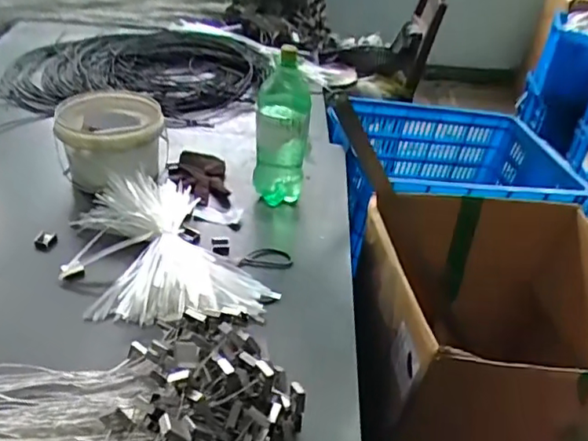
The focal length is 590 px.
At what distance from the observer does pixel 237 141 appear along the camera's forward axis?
5.228ft

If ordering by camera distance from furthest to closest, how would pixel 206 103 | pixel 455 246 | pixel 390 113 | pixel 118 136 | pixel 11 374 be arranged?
pixel 390 113 > pixel 206 103 > pixel 455 246 > pixel 118 136 > pixel 11 374

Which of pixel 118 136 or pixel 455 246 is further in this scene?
pixel 455 246

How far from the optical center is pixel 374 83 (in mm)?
2533

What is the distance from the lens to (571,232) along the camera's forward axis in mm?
1417

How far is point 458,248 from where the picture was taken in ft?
4.701

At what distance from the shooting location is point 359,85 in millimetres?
2508

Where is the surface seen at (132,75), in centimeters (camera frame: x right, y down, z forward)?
(-52.5, -47.0, 190.2)

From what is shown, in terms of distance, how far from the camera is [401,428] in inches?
40.89

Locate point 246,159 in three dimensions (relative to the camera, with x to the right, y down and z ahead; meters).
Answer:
(-0.124, -0.158, 1.517)

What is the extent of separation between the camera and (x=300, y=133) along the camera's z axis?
121.6 cm

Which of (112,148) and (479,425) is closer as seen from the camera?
(479,425)

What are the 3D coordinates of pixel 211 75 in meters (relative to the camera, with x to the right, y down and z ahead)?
(-0.276, -0.486, 1.964)

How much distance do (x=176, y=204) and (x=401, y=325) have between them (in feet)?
1.695

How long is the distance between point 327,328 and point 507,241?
0.605m

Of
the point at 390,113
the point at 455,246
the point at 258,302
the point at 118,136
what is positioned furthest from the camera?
the point at 390,113

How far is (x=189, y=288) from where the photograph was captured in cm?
98.6

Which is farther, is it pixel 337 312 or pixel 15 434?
pixel 337 312

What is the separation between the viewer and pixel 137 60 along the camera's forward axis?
201.0 cm

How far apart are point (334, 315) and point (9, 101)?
1196 mm

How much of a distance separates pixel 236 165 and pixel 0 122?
2.156ft

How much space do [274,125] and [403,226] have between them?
0.491 m

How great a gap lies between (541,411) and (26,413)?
79.5 cm
